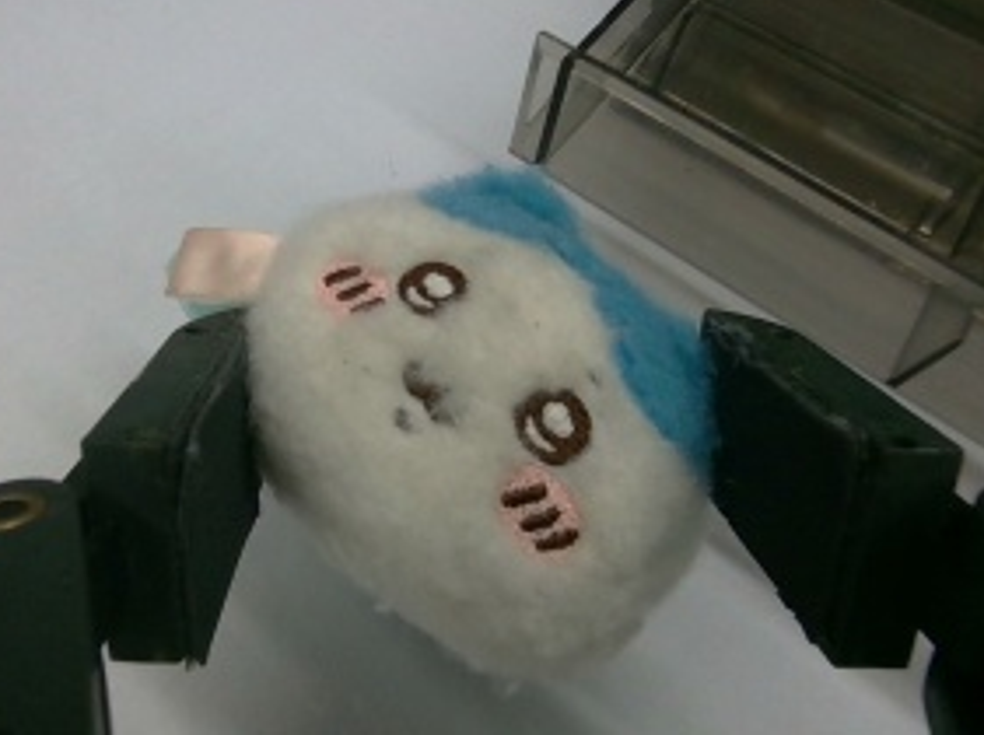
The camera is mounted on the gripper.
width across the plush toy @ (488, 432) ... 42 mm
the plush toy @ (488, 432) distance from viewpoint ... 68 mm
